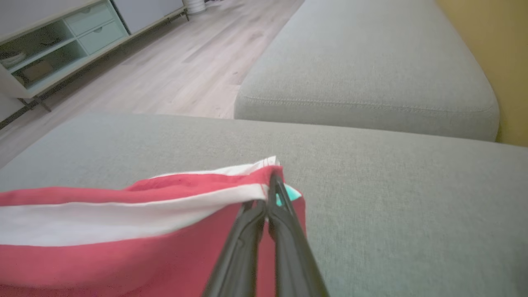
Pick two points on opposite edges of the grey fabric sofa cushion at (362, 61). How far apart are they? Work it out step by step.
Real size ~ 50.4 cm
Edges: (264, 53), (482, 72)
Apparent size = sqrt((482 - 264)**2 + (72 - 53)**2) = 219 px
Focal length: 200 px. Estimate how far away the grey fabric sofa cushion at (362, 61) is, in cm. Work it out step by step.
Depth = focal length * real size / apparent size = 200 * 50.4 / 219 = 46.0 cm
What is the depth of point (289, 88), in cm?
45.3
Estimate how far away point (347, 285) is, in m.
0.166
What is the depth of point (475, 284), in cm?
15.2
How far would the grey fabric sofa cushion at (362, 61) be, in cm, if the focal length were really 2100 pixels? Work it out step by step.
Depth = focal length * real size / apparent size = 2100 * 50.4 / 219 = 483.3 cm
